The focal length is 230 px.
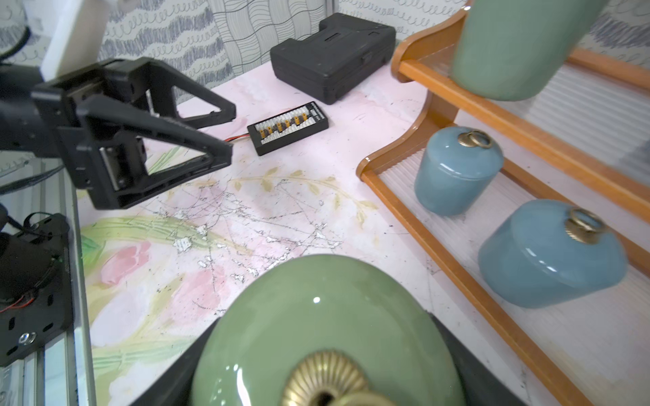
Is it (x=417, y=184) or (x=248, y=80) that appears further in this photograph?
(x=248, y=80)

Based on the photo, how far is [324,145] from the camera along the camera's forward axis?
410mm

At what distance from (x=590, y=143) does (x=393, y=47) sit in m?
0.45

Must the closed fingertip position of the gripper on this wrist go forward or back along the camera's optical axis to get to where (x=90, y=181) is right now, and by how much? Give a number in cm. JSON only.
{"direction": "forward", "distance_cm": 4.7}

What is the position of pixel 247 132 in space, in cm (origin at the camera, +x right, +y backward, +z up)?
(-14.6, -44.9, 12.1)

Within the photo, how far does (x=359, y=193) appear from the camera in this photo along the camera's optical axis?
0.34m

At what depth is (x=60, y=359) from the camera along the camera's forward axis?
25.6cm

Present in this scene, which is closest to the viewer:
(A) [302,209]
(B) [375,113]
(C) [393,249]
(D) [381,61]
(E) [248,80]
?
(C) [393,249]

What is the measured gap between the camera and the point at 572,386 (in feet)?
0.62

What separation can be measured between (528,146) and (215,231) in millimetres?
356

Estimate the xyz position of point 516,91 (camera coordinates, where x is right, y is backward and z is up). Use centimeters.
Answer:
(15.6, -18.1, 8.0)

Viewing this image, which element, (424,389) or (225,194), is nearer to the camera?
(424,389)

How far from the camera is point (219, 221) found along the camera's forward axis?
0.34 meters

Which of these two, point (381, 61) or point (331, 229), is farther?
point (381, 61)

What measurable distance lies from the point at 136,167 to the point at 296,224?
0.659 ft

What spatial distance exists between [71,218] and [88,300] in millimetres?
162

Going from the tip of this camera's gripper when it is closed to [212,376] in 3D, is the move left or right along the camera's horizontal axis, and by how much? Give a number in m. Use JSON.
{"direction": "left", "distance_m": 0.030}

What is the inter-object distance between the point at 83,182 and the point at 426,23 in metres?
0.62

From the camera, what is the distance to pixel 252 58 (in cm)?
62.1

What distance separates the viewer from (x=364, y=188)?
349 millimetres

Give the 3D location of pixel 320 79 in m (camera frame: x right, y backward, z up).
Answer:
(-0.002, -0.435, 0.213)

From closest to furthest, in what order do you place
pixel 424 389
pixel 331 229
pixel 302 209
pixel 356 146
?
pixel 424 389 < pixel 331 229 < pixel 302 209 < pixel 356 146

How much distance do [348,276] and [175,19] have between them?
0.64 meters

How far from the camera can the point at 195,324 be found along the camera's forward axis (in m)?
0.26

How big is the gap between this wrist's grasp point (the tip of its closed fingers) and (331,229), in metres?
0.22

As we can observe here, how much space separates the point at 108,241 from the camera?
0.34m

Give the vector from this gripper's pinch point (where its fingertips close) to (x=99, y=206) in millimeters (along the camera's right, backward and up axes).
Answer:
(-146, -53, 45)
